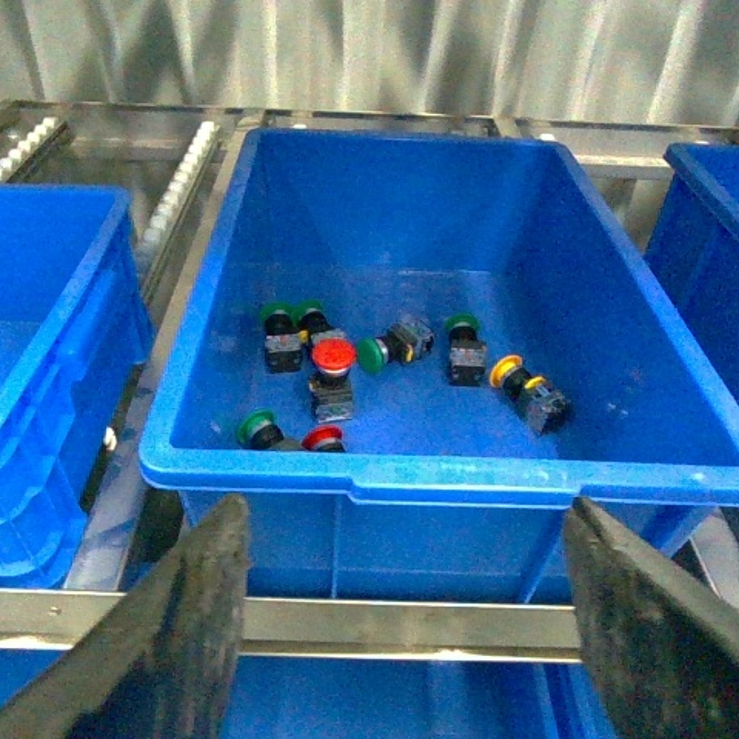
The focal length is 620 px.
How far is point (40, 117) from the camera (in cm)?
117.9
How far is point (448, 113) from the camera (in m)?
1.169
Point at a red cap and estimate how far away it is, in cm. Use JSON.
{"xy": [333, 354], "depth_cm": 56.9}
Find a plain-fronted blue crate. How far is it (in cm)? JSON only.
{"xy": [445, 499], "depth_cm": 32.3}
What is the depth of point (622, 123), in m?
1.128
